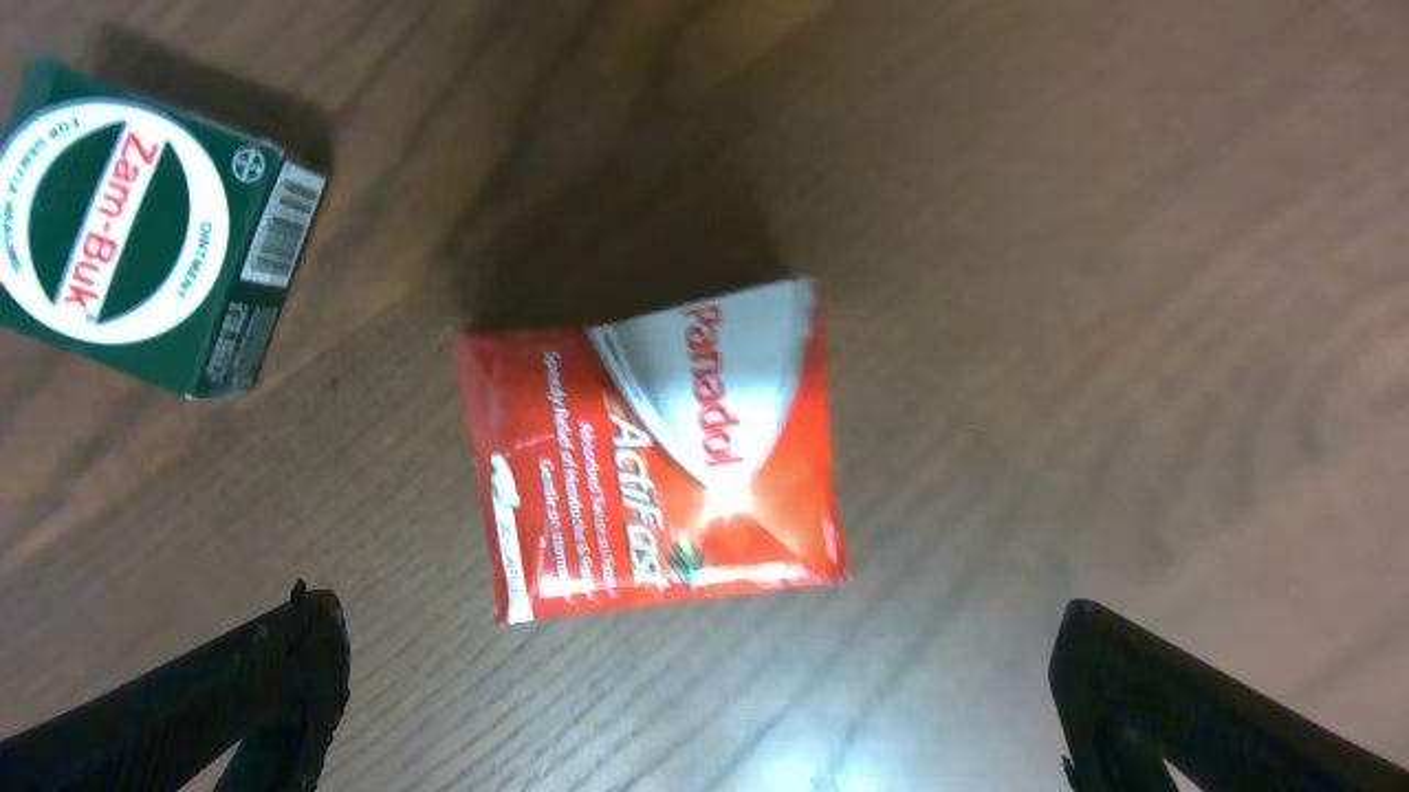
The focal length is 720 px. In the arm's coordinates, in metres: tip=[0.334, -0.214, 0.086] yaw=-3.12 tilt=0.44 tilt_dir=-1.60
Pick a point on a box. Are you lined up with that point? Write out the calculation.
Box: at (159, 207)
Spot straight below the gripper: (691, 550)
Error right in the image ≈ -0.124 m
Error up in the image ≈ 0.078 m
Image right, in the arm's axes = (cos(yaw), sin(yaw)) = (cos(-3.12), sin(-3.12)) = (-1.000, -0.022)
Image up, in the arm's axes = (-sin(yaw), cos(yaw)) = (0.022, -1.000)
Move = error right × image right + error up × image up = -0.124 × (-1.000, -0.022) + 0.078 × (0.022, -1.000) = (0.126, -0.075) m
New position = tip + move = (0.334, -0.214) + (0.126, -0.075) = (0.460, -0.289) m
Length of the move = √(0.126² + (-0.075)²) = 0.147 m
Lined up (within 0.02 m)? 0.147 ≥ 0.02, so no
